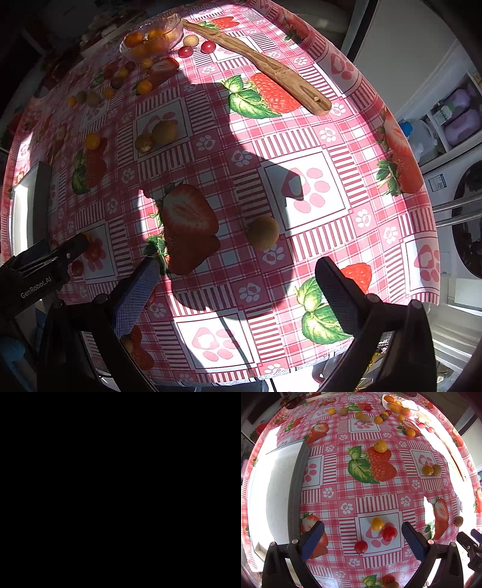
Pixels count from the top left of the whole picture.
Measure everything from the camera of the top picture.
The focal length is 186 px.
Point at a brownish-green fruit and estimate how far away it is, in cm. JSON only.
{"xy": [262, 232], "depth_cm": 14.1}
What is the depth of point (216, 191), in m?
0.17
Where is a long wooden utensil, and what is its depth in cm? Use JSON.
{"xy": [262, 65], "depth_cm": 18.4}
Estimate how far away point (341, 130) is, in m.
0.17
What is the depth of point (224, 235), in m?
0.16
